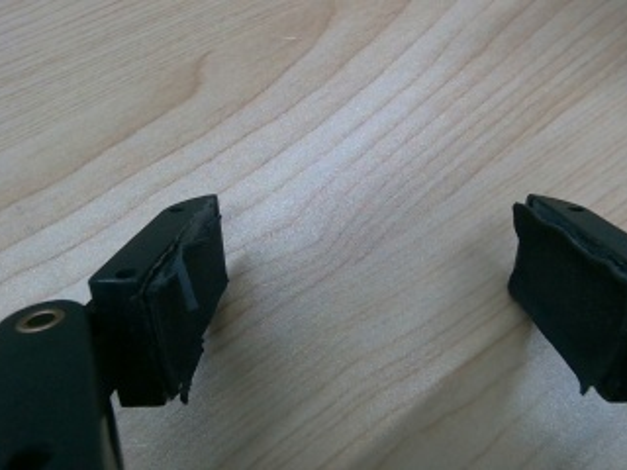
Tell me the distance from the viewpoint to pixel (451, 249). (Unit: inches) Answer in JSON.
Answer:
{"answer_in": 4.1}
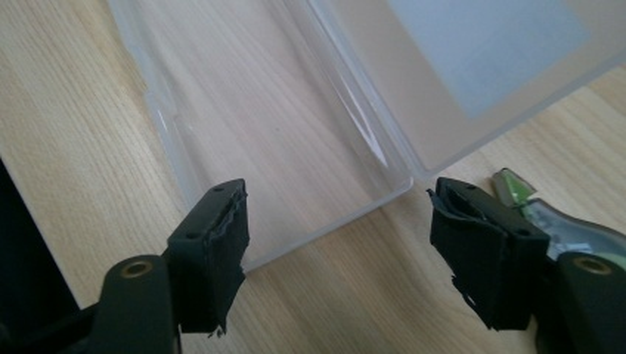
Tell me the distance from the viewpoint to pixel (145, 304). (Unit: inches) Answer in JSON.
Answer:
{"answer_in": 2.2}
